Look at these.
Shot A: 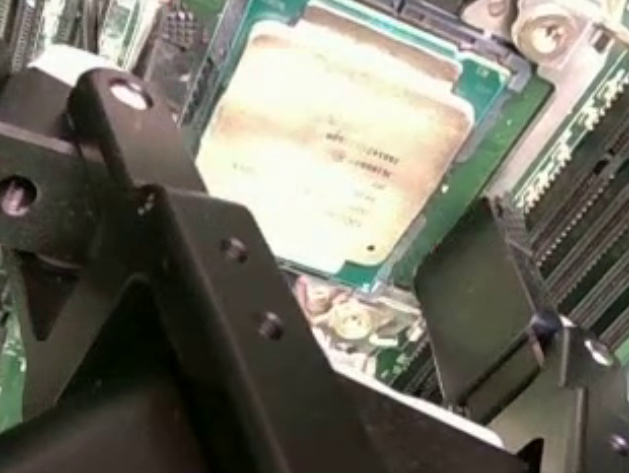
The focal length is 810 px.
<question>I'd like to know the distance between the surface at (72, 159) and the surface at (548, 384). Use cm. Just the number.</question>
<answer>7</answer>
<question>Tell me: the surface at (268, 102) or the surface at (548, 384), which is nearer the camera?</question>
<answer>surface at (548, 384)</answer>
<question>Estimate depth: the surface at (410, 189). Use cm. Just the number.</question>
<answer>15</answer>
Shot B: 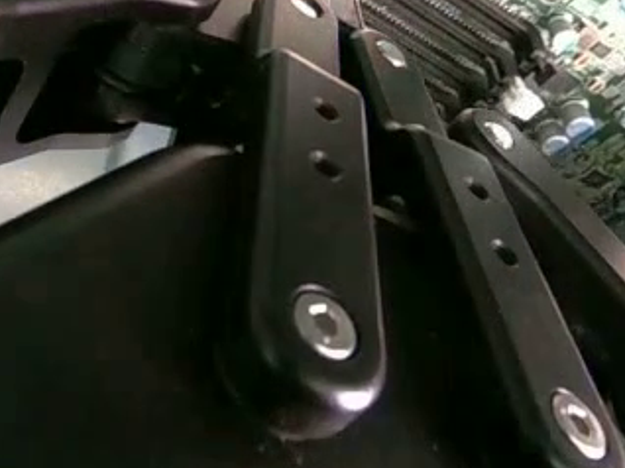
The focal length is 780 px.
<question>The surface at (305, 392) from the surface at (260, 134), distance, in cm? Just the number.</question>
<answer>4</answer>
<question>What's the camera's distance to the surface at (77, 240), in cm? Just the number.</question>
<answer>7</answer>
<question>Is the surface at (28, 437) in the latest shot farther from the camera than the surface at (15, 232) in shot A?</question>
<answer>no</answer>
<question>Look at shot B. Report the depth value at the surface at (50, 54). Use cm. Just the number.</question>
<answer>10</answer>
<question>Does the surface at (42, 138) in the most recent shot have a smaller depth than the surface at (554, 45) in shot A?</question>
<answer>yes</answer>
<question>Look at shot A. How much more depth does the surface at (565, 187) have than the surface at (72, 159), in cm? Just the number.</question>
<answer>5</answer>
